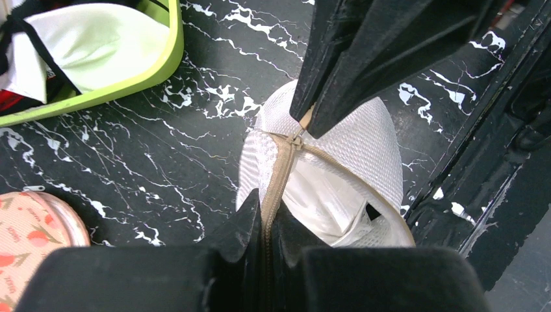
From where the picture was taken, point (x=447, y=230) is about 345 millimetres away.
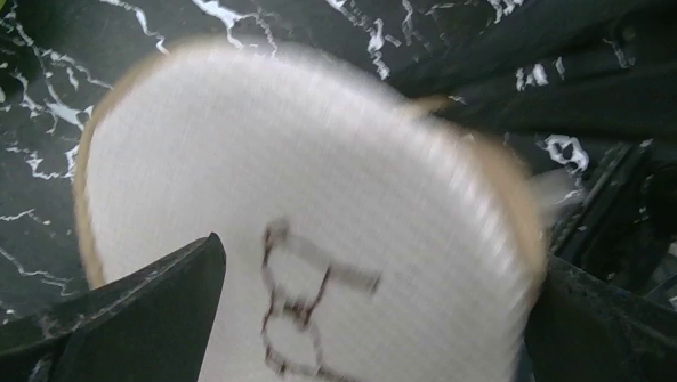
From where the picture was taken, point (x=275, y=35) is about 309 millimetres away.
